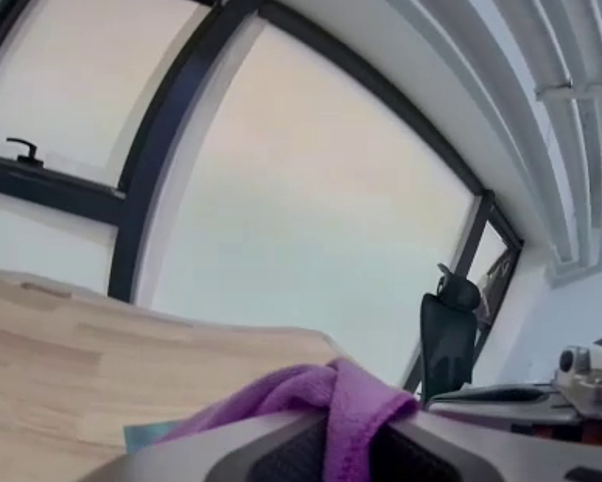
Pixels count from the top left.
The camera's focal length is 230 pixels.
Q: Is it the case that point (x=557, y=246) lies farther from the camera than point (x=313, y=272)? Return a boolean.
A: true
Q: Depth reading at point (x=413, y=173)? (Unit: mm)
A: 1174 millimetres
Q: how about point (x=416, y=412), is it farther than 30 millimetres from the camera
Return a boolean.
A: true
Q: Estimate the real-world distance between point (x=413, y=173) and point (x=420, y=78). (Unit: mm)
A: 478 millimetres
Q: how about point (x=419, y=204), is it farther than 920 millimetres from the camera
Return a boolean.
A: true
